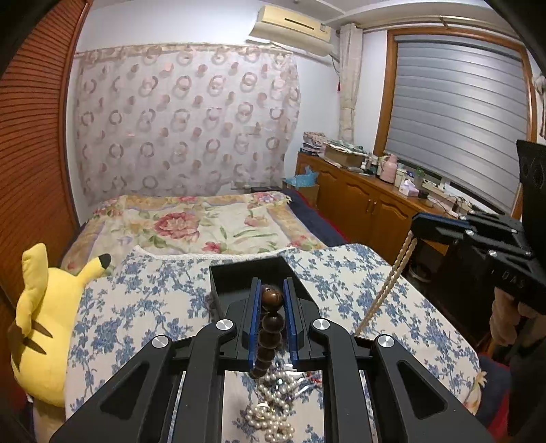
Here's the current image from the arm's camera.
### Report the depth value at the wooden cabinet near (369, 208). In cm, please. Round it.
approx. 151cm

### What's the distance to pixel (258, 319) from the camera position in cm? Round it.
approx. 9cm

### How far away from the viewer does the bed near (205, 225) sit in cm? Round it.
approx. 108cm

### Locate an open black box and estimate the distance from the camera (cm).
(239, 273), 34cm

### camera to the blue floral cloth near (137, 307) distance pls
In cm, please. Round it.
approx. 28cm

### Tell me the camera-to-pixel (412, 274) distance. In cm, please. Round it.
approx. 136cm

